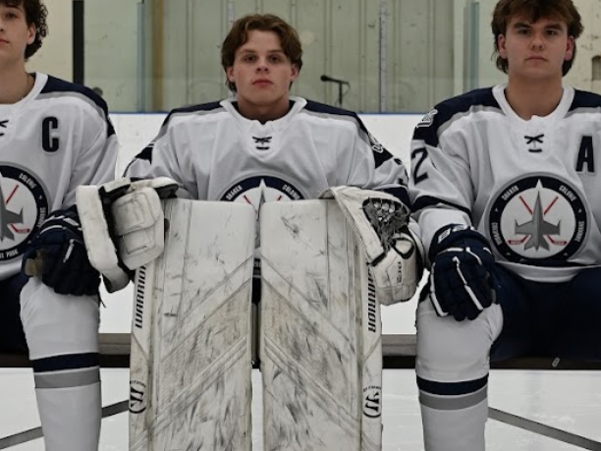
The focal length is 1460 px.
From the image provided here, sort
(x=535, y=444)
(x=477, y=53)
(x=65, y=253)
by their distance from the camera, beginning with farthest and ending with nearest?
1. (x=477, y=53)
2. (x=535, y=444)
3. (x=65, y=253)

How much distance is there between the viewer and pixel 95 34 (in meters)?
9.09

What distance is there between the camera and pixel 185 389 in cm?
270

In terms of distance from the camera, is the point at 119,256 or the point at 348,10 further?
the point at 348,10

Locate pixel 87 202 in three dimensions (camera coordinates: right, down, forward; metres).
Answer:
(-0.39, -0.04, 2.70)

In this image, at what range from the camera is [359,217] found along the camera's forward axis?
8.83 feet

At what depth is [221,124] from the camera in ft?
9.91

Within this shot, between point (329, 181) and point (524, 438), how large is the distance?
115cm

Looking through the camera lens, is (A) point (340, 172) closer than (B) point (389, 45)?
Yes

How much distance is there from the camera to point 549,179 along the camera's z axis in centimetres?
295

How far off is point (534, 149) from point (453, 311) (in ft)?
1.55

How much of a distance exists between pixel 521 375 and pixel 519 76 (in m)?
1.90

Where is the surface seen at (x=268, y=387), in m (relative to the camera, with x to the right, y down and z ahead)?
(-0.06, 0.30, 2.73)

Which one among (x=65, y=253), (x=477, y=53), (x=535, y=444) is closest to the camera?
(x=65, y=253)

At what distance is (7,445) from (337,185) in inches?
33.9

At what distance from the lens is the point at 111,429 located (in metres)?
4.03

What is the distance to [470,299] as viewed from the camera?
264 cm

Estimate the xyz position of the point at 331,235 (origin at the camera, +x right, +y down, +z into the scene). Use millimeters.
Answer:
(58, 18, 2759)

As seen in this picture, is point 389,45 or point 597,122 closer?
point 597,122

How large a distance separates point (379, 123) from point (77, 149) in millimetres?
5797

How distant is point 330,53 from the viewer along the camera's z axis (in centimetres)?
924

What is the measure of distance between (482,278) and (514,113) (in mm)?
485

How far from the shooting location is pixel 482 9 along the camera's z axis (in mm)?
9218
